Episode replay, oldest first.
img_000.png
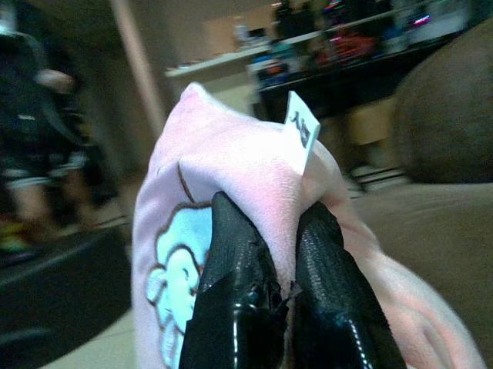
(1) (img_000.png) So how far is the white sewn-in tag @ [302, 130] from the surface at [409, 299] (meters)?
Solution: 0.072m
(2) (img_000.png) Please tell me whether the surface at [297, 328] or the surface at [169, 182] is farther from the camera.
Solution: The surface at [169, 182]
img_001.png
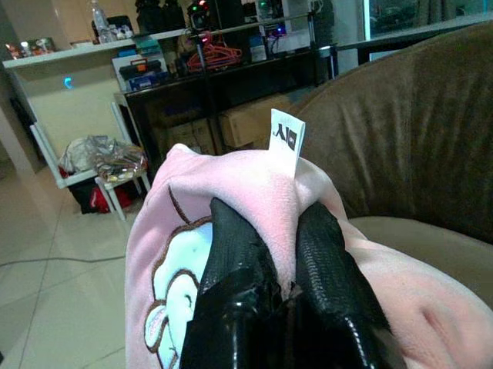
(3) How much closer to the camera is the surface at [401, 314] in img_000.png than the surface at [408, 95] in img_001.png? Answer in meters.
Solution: 0.533m
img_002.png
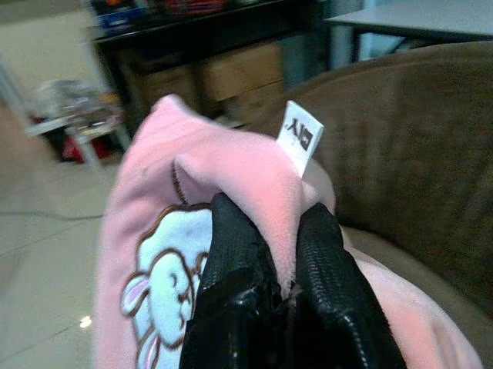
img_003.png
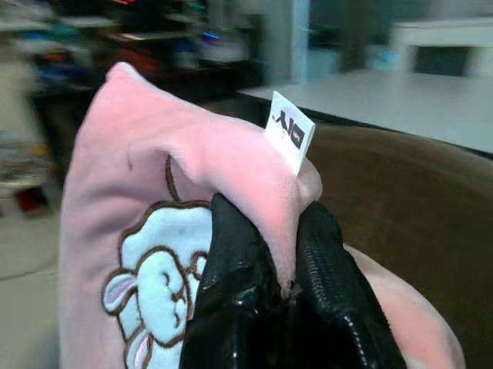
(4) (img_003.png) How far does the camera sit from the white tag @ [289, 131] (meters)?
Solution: 0.082m
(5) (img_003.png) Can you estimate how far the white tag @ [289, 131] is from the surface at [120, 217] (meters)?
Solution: 0.090m
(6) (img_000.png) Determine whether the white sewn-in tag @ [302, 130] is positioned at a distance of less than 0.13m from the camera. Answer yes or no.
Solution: Yes
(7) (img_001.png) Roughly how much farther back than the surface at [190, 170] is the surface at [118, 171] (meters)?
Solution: 1.649m
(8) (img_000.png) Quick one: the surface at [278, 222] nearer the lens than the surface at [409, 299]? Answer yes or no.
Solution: Yes
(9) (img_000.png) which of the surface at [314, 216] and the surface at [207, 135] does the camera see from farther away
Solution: The surface at [207, 135]
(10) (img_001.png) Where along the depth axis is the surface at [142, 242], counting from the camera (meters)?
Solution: 0.142m
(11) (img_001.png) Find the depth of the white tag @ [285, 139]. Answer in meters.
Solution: 0.091m
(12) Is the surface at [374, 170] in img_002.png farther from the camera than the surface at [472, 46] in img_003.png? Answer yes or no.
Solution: No
